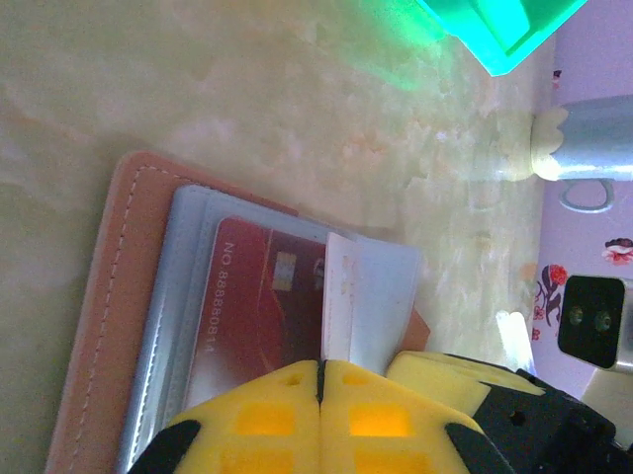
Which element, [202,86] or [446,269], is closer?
[202,86]

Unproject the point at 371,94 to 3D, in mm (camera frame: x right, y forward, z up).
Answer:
(23, 165, 61)

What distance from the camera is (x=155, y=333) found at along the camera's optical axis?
84mm

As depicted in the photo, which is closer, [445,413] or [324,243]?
[445,413]

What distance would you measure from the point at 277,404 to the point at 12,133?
69 millimetres

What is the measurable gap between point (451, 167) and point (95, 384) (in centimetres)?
22.4

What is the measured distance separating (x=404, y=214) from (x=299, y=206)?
3.19 inches

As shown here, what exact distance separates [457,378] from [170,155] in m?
0.137

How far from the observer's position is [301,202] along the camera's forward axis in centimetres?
13.3

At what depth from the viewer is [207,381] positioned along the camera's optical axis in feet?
0.308

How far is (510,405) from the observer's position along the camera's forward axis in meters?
0.149

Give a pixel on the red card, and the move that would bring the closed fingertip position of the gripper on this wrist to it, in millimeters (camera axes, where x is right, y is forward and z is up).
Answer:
[257, 296], offset (-17, 10, 14)

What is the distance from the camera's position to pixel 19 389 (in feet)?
0.237

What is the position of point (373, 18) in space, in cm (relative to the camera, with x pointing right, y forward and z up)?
(2.4, 16.2, 9.2)

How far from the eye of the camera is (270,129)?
0.392 feet

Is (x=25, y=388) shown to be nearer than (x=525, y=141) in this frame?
Yes

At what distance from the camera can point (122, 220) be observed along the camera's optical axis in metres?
0.083

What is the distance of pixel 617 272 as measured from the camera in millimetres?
518
